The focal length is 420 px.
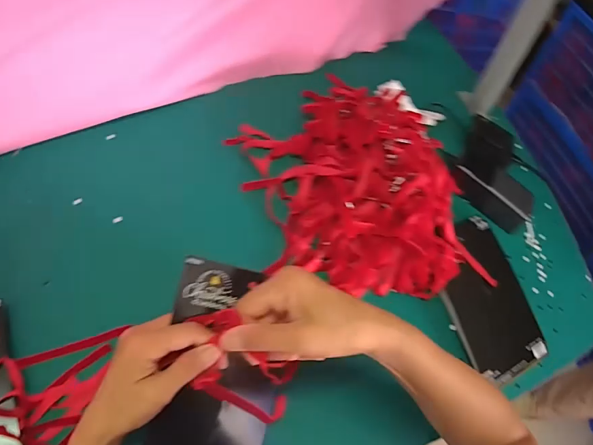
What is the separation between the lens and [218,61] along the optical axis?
52.4 cm

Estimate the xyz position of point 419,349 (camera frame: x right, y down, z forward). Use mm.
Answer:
(100, 95, 310)

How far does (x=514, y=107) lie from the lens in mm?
1431

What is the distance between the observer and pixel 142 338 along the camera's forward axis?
29.5 cm

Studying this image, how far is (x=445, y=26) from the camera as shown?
2.794 feet

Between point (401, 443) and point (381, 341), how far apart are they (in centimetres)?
19.0

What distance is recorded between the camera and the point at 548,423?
107.7cm

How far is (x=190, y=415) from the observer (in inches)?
13.82

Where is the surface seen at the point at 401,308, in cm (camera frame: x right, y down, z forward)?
(12.6, 9.6, 47.5)

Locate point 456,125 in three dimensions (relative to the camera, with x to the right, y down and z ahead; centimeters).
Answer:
(25.4, -15.2, 61.1)

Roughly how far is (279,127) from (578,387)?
1096 mm

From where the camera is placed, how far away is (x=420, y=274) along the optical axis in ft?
1.527

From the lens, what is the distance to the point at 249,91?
589 mm

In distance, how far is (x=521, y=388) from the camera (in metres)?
0.443
